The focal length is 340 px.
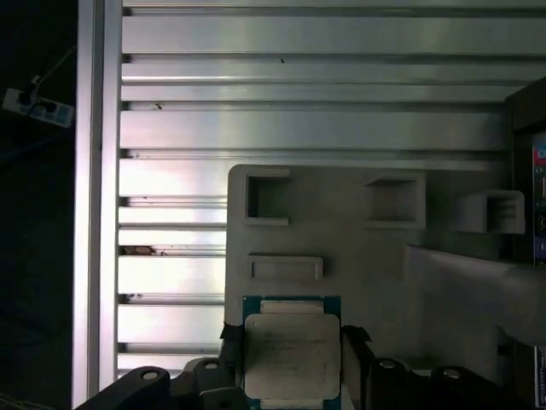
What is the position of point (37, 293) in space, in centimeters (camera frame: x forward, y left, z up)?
(107.5, 75.4, -26.8)

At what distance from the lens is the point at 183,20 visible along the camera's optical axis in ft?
0.914

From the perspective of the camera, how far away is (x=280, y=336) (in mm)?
151

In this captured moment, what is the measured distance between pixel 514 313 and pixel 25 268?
1303mm

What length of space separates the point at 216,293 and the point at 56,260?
103.3cm

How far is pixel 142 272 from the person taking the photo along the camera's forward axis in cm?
27.5

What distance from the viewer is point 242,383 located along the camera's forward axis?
5.87 inches

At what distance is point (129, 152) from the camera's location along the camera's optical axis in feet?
0.914

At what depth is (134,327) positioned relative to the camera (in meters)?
0.274

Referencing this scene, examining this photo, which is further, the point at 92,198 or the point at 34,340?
the point at 34,340

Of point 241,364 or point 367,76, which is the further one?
point 367,76

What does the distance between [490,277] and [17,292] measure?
1.321 m

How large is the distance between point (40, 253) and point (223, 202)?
3.527 ft

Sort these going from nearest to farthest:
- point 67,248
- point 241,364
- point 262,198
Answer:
point 241,364, point 262,198, point 67,248

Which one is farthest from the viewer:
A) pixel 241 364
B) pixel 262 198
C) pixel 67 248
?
pixel 67 248

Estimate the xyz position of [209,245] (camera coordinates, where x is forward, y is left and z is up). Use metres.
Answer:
(0.275, 0.050, -0.029)

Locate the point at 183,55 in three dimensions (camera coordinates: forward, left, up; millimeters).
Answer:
(279, 73, 128)

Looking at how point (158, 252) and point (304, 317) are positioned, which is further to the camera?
point (158, 252)

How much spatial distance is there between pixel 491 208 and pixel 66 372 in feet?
4.203

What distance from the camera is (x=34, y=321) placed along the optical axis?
1.076 m

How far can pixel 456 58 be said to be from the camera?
0.906ft

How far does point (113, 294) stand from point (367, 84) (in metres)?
0.269

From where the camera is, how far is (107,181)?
0.906 ft
